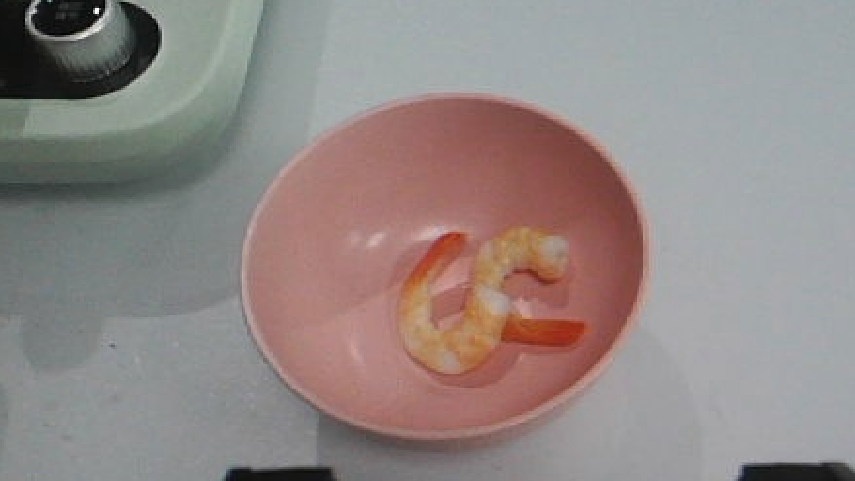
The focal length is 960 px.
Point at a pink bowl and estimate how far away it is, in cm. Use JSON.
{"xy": [415, 170], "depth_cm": 36.0}
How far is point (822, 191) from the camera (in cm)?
39.6
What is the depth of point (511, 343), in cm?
34.9
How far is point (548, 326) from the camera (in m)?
0.346
